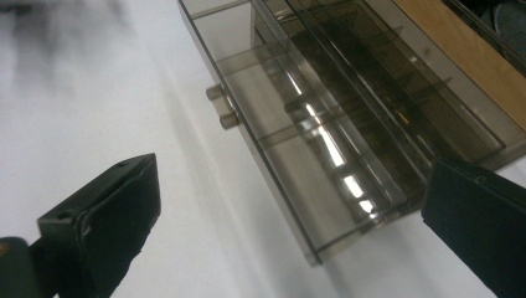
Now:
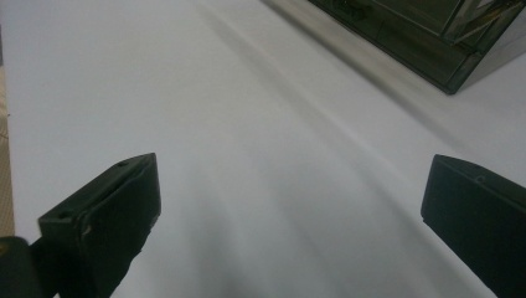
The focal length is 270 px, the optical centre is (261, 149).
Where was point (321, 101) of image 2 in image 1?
[243, 223]
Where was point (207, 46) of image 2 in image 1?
[161, 139]
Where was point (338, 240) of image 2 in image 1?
out of view
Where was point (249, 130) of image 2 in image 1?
[173, 249]
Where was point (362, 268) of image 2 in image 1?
out of view
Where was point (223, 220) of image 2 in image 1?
out of view
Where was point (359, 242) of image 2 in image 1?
out of view
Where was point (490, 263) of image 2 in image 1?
on the gripper
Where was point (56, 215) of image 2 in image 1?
on the gripper
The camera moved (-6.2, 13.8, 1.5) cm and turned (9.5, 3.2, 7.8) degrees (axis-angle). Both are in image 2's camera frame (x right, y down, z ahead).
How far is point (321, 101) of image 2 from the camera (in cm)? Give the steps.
In image 1: (243, 223)
Lens distortion: small
Corrected for the turn = (243, 223) rotated by (-9.5, -3.2, -7.8) degrees = (240, 277)
Disparity in y = 277 - 101 = 176 px
Pixels from centre = 277 - 149 = 128 px
Depth = (focal length * move down - pixels from centre * move ahead) / disparity = (270 * 13.8 - 128 * 1.5) / 176 = (3726 - 192) / 176 = 3534 / 176 = 20.1 cm
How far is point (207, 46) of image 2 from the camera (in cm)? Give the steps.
In image 1: (161, 139)
Lens distortion: small
Corrected for the turn = (161, 139) rotated by (-9.5, -3.2, -7.8) degrees = (145, 199)
Disparity in y = 199 - 46 = 153 px
Pixels from centre = 199 - 149 = 50 px
Depth = (focal length * move down - pixels from centre * move ahead) / disparity = (270 * 13.8 - 50 * 1.5) / 153 = (3726 - 75) / 153 = 3651 / 153 = 23.9 cm
